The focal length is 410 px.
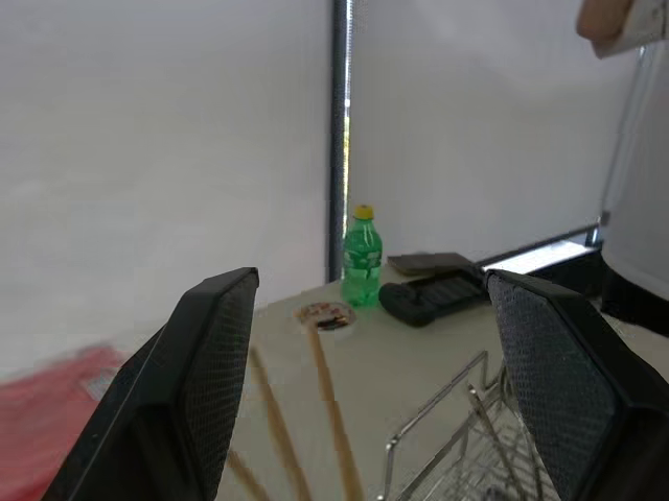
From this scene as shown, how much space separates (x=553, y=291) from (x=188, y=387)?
0.068 metres

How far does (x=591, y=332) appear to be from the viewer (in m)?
0.069

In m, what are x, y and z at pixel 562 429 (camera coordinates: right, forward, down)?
(0.040, 0.072, 0.031)

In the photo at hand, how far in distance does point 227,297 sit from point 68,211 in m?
0.599

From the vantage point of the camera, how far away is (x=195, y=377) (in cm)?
6.4

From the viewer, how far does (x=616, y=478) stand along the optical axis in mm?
62

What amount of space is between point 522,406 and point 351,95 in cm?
83.4

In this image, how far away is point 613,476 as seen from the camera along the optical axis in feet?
0.204

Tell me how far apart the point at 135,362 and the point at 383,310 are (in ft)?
1.988

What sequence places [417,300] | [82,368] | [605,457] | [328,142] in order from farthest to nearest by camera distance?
[328,142], [417,300], [82,368], [605,457]

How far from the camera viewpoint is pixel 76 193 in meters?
0.567

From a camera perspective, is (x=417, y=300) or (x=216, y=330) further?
(x=417, y=300)

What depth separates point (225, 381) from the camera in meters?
0.078

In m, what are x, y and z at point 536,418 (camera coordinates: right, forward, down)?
(0.040, 0.081, 0.033)

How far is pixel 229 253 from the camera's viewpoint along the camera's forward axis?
0.760m

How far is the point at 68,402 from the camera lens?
0.396 metres

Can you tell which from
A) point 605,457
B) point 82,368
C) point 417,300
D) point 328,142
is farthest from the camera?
point 328,142

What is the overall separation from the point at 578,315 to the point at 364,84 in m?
0.857

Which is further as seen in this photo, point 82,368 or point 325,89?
point 325,89

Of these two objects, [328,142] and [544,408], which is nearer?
[544,408]

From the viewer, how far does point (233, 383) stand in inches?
3.32

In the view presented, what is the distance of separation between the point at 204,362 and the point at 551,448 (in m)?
0.064

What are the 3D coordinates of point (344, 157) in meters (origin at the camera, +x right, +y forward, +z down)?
(0.020, 0.877, -0.202)
